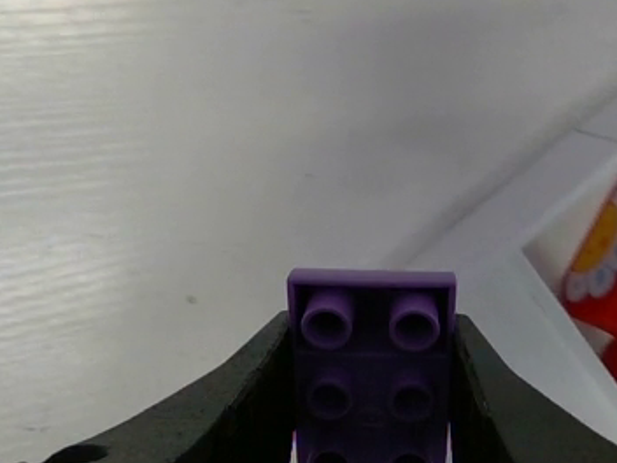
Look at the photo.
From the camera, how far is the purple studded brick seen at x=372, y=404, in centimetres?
13.2 cm
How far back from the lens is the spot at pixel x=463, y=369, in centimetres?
11.0 cm
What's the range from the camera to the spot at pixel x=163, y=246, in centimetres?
25.5 cm
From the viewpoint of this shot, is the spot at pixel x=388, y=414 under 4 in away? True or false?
False
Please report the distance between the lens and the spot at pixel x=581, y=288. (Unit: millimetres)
258 mm
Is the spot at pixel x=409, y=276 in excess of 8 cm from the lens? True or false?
True
